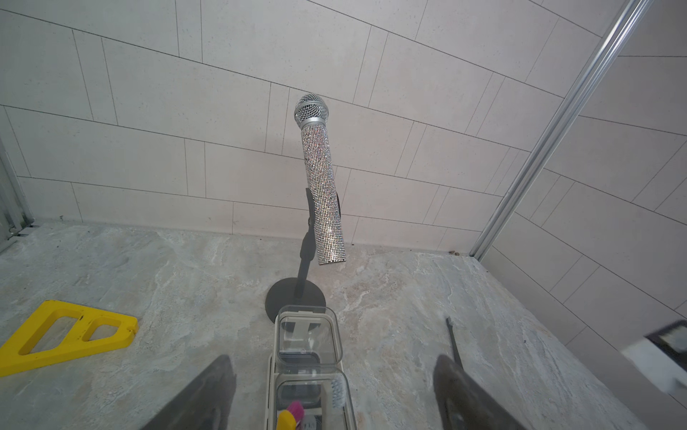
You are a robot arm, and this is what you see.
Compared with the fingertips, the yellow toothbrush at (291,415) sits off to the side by 0.03 m left.
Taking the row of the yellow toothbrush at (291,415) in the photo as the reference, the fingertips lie above it.
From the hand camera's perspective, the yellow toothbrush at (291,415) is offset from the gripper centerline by 0.08 m down.
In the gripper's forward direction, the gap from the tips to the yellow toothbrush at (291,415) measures 0.02 m.
